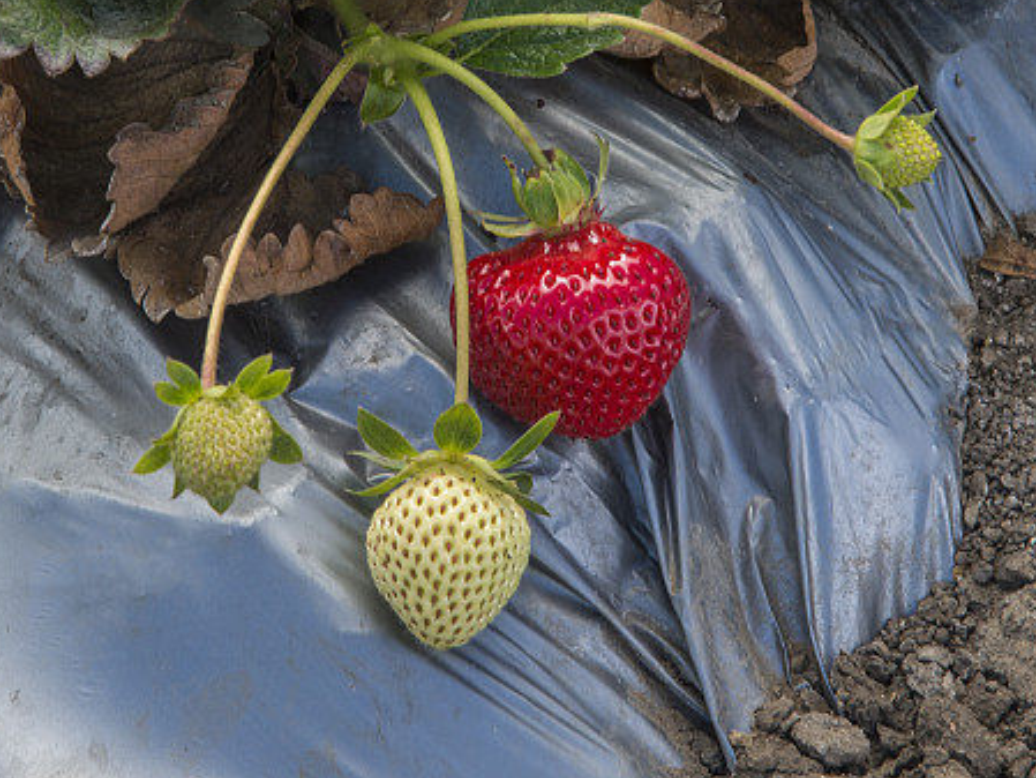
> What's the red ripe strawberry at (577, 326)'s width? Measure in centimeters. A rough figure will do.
4 cm or so.
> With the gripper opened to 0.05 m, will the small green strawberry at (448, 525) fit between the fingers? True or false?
True.
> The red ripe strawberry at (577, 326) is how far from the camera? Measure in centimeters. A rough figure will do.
Somewhere near 41 cm.
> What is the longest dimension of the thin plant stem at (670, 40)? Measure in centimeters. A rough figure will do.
That's around 7 cm.
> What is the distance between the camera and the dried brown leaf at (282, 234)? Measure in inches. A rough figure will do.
About 18 in from the camera.
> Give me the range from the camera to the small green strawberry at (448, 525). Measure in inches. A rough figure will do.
Roughly 16 in from the viewpoint.
